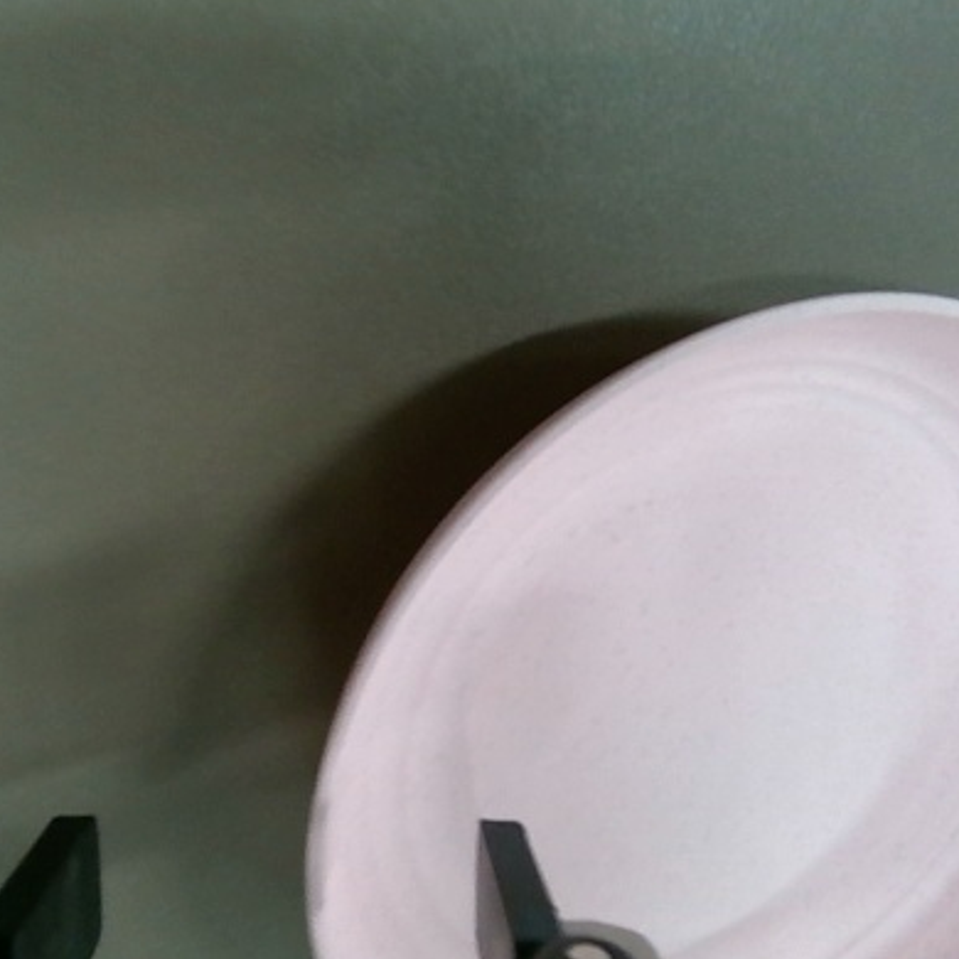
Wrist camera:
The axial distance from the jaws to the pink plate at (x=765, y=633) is 5 cm.
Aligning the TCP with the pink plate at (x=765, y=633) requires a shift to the right.
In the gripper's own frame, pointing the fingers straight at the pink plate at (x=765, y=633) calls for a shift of 10 cm right and 4 cm up.
